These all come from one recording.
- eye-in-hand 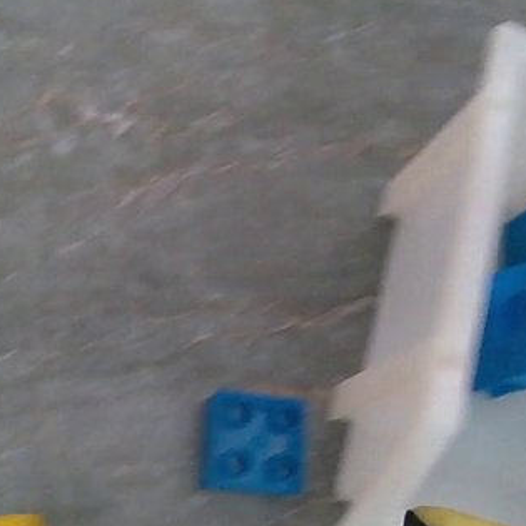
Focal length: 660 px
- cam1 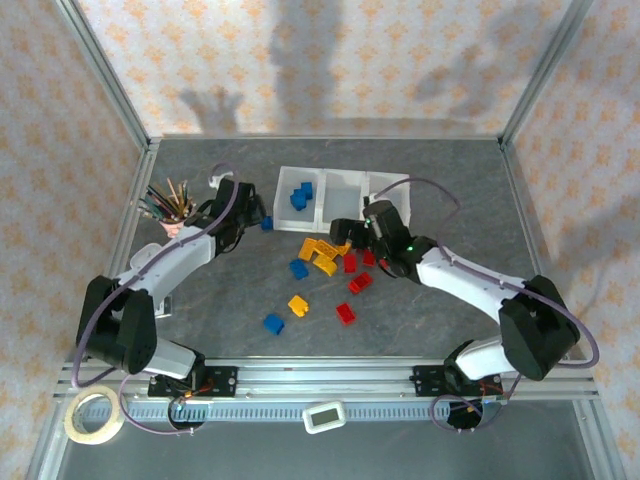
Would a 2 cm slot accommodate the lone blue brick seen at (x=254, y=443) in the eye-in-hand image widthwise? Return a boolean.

false

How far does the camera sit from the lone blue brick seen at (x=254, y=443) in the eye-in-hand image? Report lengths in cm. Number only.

21.6

